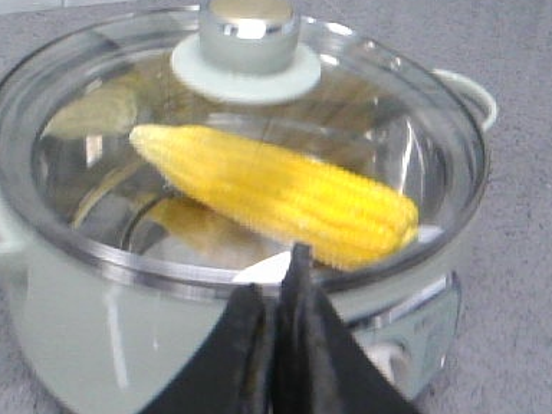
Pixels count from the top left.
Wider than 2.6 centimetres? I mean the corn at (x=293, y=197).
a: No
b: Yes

b

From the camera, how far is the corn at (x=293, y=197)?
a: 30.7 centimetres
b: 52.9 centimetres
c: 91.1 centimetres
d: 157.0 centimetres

a

